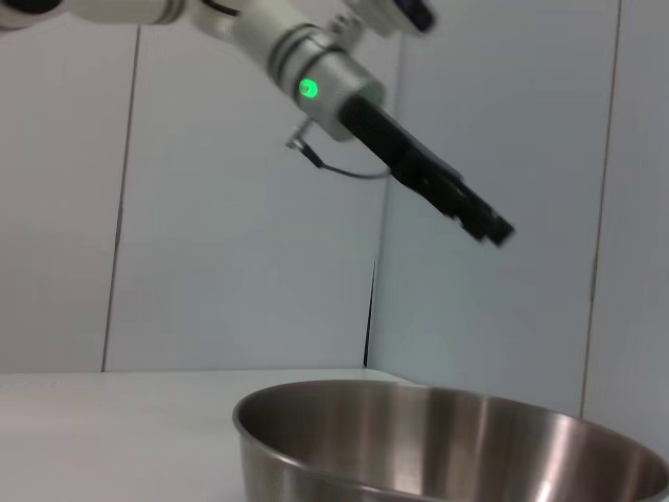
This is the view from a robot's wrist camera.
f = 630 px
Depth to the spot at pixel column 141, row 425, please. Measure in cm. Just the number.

63.1

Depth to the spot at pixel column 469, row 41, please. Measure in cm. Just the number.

86.1

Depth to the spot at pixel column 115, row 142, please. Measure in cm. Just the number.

83.5

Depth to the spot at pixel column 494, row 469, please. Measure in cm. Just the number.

43.9

